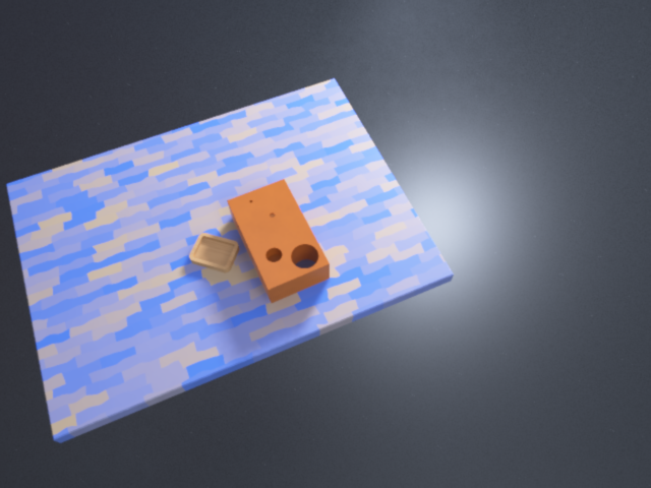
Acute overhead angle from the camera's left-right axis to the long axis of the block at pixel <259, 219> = 65°
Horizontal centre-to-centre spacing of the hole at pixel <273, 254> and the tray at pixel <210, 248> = 121 mm
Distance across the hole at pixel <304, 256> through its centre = 49 mm
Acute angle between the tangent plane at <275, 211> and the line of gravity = 87°
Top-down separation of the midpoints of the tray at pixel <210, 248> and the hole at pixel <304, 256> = 175 mm
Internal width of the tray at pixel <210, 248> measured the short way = 48 mm
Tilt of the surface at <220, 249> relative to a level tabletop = 0°
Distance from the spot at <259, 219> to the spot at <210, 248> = 115 mm
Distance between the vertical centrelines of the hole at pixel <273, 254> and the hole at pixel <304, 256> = 54 mm
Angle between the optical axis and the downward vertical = 29°
